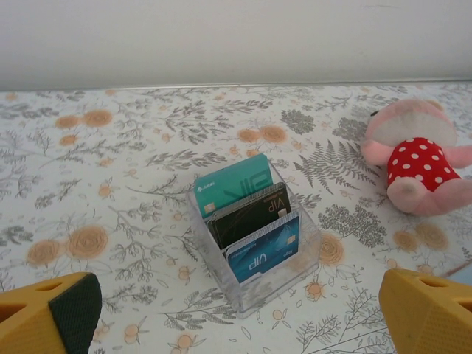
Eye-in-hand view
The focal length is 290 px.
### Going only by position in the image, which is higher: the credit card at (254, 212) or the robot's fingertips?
the credit card at (254, 212)

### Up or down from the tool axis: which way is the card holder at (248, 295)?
down

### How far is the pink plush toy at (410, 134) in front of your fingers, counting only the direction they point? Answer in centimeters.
30.9

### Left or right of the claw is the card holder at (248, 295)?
right

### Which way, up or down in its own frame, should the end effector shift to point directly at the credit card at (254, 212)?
down

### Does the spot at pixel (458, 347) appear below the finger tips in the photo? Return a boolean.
true

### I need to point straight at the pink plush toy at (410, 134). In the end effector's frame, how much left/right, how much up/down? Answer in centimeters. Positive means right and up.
[+23.4, -4.3]

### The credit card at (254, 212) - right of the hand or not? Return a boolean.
true

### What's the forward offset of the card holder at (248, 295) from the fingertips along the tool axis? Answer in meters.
0.124

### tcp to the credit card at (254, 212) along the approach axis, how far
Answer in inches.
7.0

